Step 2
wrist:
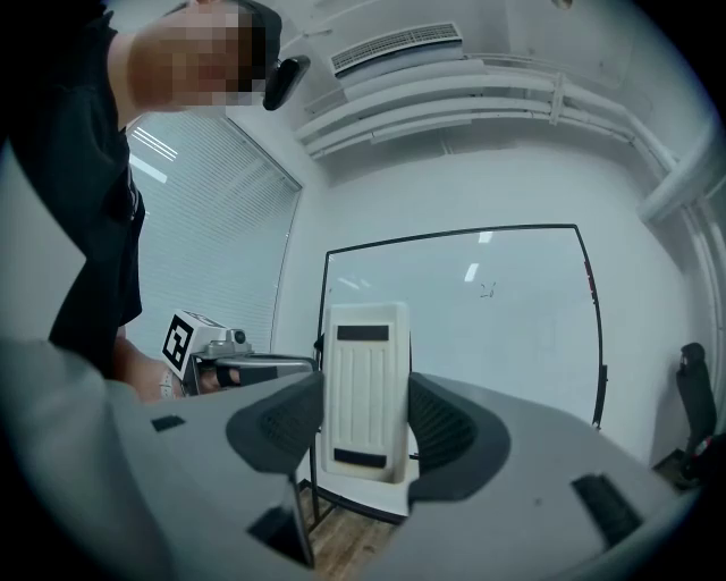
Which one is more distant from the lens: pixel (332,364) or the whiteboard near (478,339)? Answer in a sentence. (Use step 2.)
The whiteboard near (478,339) is the more distant one.
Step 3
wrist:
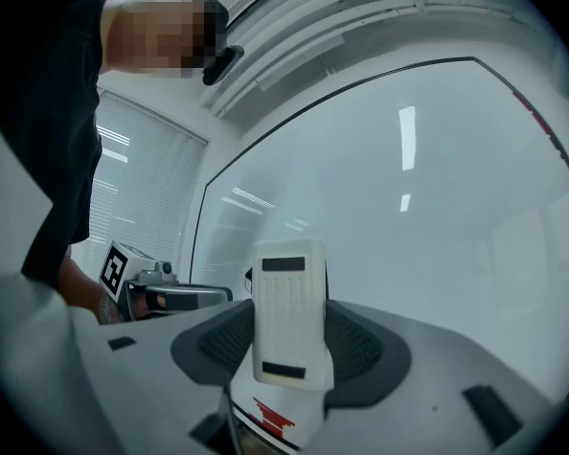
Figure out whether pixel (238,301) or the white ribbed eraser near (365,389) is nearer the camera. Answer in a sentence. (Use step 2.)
The white ribbed eraser near (365,389) is nearer.
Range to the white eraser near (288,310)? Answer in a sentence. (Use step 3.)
It's 3.6 inches away.
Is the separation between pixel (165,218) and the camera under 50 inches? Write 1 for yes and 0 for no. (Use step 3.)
1
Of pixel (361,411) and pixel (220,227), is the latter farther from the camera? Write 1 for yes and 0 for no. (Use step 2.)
1
